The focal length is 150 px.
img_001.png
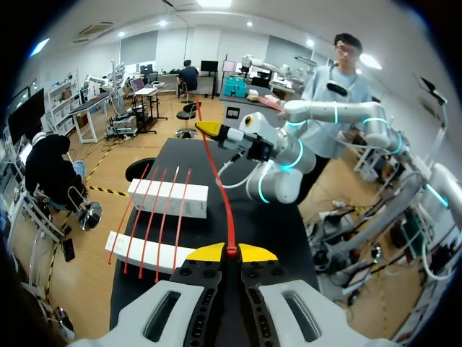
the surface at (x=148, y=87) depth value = 1.94 m.
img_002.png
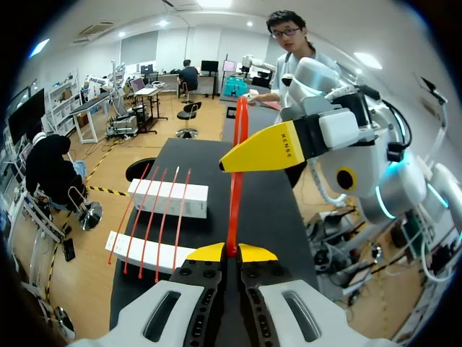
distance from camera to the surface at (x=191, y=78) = 2.96 m.
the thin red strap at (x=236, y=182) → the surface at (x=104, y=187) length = 2.06 m.
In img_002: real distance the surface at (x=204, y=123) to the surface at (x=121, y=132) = 1.60 m.
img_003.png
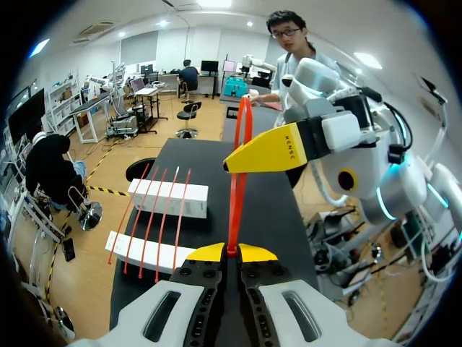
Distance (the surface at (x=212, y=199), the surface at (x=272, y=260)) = 0.54 m.
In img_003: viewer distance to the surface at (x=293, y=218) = 0.59 m.
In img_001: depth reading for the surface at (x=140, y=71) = 3.43 m.
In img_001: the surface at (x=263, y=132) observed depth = 0.33 m.
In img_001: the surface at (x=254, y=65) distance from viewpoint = 1.49 m.
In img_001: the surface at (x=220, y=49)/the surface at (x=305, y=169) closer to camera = The surface at (x=305, y=169).
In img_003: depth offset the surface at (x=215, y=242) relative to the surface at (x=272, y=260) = 0.40 m.
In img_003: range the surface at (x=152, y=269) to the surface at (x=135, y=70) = 6.06 m.
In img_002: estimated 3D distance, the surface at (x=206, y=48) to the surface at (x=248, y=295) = 5.04 m.
